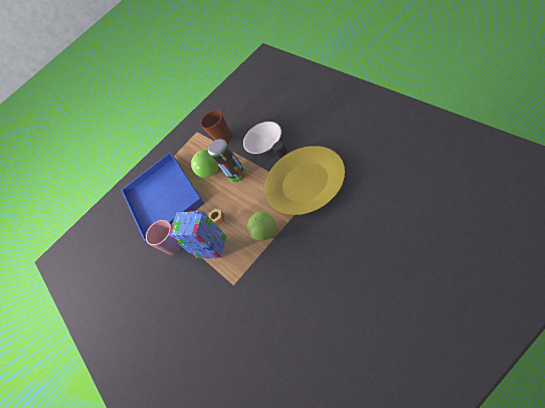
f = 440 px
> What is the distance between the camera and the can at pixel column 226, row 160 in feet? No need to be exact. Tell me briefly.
Close to 4 ft.
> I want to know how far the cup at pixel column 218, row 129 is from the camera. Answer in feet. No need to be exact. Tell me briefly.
The cup at pixel column 218, row 129 sits about 4 ft away.
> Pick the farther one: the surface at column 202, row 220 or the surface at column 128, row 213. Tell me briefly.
The surface at column 128, row 213 is further away.
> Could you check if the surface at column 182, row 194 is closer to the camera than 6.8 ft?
Yes.
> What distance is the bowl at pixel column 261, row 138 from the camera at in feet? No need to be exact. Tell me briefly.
It's roughly 4 ft from the lens.
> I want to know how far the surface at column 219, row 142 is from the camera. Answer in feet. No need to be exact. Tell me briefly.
4 ft.
